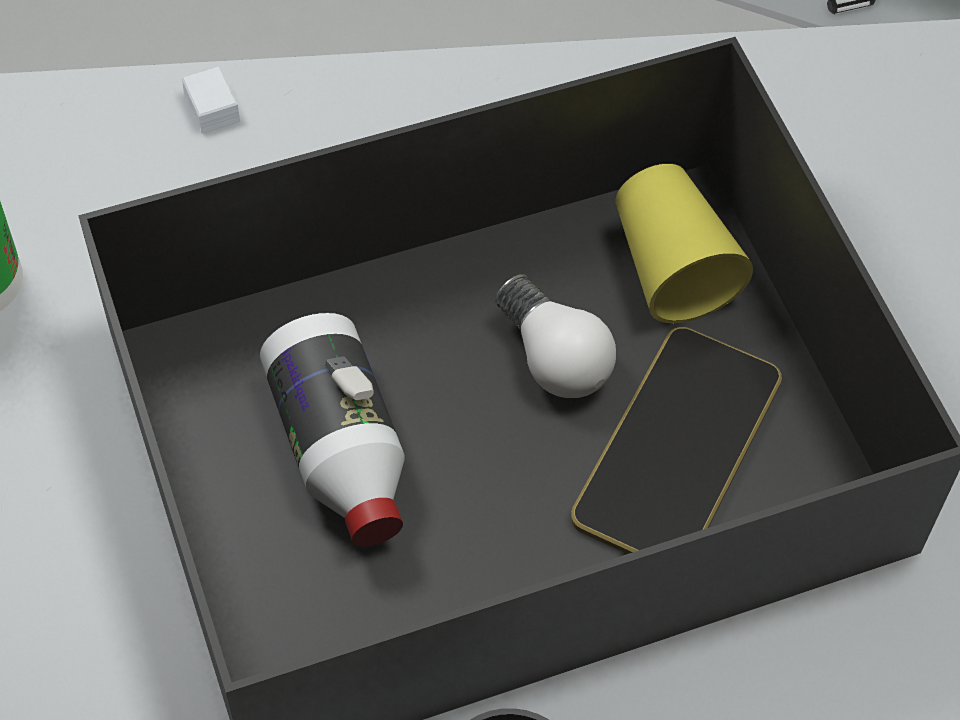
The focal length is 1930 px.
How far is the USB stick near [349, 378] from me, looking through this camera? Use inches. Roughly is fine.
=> Approximately 42 in
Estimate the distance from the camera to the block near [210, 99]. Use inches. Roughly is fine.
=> Approximately 49 in
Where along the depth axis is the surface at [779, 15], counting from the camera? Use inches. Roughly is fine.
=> Approximately 91 in
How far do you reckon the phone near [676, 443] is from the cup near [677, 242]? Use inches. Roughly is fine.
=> Approximately 5 in
